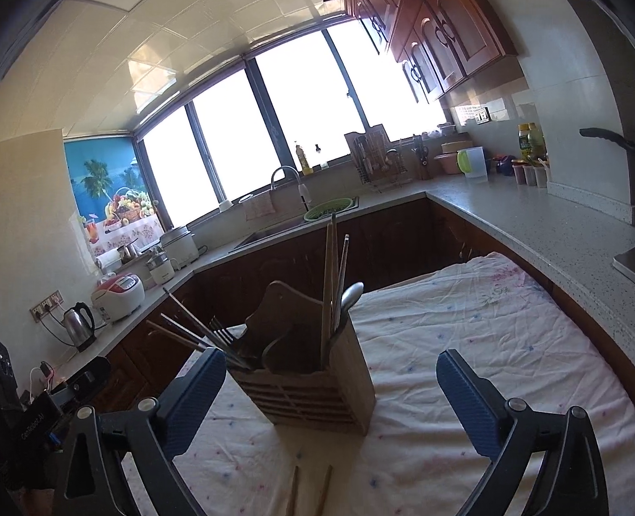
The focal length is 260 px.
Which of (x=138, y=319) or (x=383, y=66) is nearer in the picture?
(x=138, y=319)

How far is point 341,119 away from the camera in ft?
5.773

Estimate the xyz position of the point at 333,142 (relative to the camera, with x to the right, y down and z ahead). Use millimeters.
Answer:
(109, -882, 1822)

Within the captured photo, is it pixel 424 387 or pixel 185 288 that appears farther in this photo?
pixel 185 288

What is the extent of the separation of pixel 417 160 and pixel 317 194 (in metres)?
0.717

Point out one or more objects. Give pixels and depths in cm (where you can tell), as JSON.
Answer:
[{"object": "fork", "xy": [221, 327]}, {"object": "grey counter", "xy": [534, 222], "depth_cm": 43.5}, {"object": "spoon", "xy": [349, 298], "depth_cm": 24.9}]

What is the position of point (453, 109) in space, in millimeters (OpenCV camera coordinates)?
(997, -1145, 1514)

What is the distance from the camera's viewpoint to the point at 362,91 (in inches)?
65.33

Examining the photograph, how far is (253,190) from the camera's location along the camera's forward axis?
2045 mm

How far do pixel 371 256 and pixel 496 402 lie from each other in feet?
4.205

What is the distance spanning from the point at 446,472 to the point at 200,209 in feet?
8.000

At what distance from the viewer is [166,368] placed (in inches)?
42.47

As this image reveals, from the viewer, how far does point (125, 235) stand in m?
1.713

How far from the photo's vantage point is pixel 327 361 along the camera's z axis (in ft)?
0.708

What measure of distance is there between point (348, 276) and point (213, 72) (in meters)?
2.054

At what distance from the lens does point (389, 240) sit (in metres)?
1.274

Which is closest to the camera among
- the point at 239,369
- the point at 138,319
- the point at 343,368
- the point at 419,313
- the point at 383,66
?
the point at 343,368

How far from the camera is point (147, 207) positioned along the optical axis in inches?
80.50
